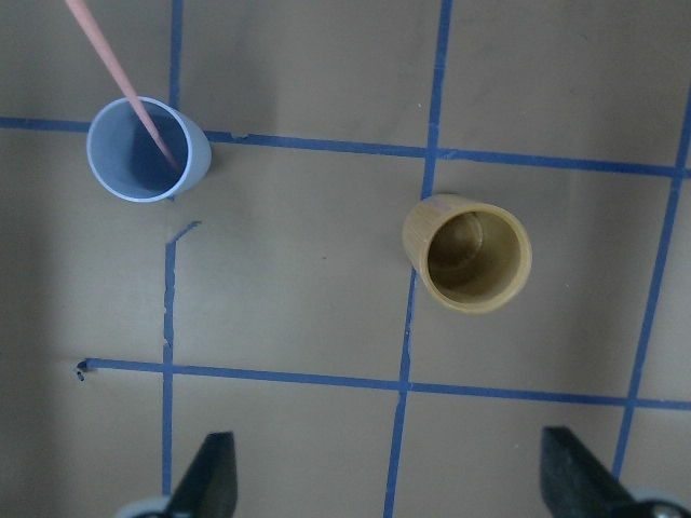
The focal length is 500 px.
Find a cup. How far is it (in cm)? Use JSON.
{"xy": [466, 247], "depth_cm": 47.9}
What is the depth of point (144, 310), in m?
0.51
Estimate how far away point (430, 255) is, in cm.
48.5
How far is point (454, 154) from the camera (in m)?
0.47
